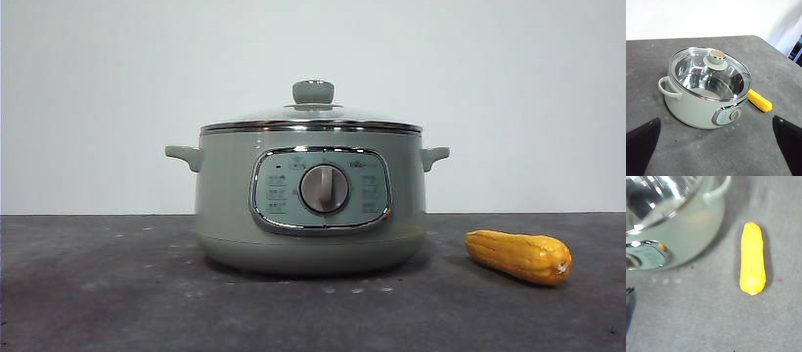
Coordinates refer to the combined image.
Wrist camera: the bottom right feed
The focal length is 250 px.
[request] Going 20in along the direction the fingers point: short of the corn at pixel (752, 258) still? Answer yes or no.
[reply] No
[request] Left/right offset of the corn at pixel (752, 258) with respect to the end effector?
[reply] Right: 1.6in
